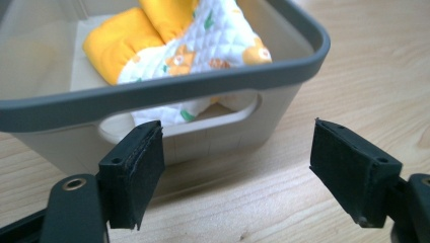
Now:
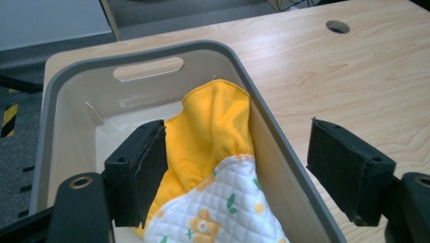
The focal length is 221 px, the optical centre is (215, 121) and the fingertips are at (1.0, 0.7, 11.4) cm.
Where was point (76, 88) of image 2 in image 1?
out of view
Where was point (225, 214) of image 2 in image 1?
[202, 35]
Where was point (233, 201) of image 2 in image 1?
[211, 16]
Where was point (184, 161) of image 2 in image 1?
[164, 19]
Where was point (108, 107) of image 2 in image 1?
[96, 6]
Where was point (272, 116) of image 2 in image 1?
out of view
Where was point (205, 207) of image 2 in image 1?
[183, 43]
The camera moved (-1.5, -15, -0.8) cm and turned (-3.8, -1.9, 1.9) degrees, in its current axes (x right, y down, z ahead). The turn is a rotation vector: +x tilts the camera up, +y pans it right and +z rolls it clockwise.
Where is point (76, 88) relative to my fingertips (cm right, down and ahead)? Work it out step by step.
Match in image 1: out of view, so can't triangulate
Depth by eye ≈ 24.0 cm
Right of the camera = (x - centre x) * depth / focal length = (76 - 215) * 24.0 / 221 = -15.1 cm
Down from the camera = (y - centre y) * depth / focal length = (88 - 121) * 24.0 / 221 = -3.6 cm
From the fingertips = (right, down, depth) - fingertips = (-15.1, -3.6, 24.0) - (1.0, 0.7, 11.4) = (-16.1, -4.3, 12.6) cm
Would closing now pinch that exact spot? no
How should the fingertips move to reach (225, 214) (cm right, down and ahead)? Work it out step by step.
Match in image 1: (202, 35)
Lens distortion: small
Corrected for the turn = (202, 35) rotated by (3.8, 1.9, -1.9) degrees = (206, 18)
Shift in y = 18 - 214 = -196 px
Pixels from centre = 18 - 121 = -103 px
Depth = (focal length * move down - pixels from centre * move ahead) / shift = (221 * (-15) - (-103) * (-0.8)) / (-196) = (-3315 - 82.4) / (-196) = -3397.4 / (-196) = 17.3 cm
Right of the camera = (x - centre x) * depth / focal length = (225 - 215) * 17.3 / 221 = 0.8 cm
Down from the camera = (y - centre y) * depth / focal length = (214 - 121) * 17.3 / 221 = 7.3 cm
From the fingertips = (right, down, depth) - fingertips = (0.8, 7.3, 17.3) - (1.0, 0.7, 11.4) = (-0.2, 6.6, 5.9) cm
Would closing now pinch that exact spot? no
